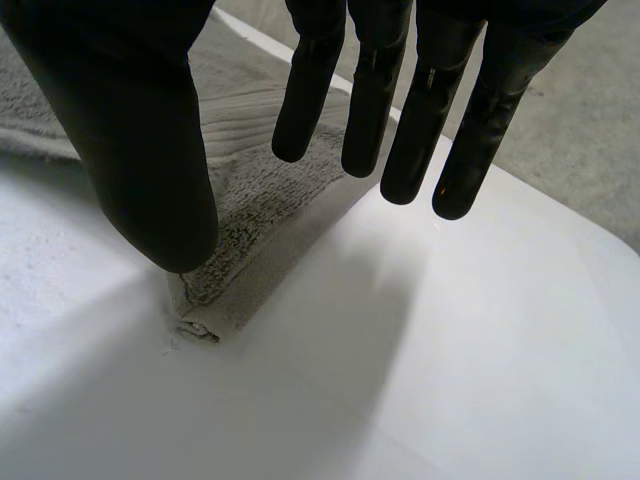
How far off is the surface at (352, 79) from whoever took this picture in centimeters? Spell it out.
Sixty-one centimetres
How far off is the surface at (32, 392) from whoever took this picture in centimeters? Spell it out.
Nine centimetres
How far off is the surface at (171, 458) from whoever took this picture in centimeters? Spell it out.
Ten centimetres
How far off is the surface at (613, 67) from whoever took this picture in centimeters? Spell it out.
Forty-nine centimetres
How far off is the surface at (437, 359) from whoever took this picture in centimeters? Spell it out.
Seventeen centimetres
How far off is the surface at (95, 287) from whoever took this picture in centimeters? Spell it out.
Twelve centimetres
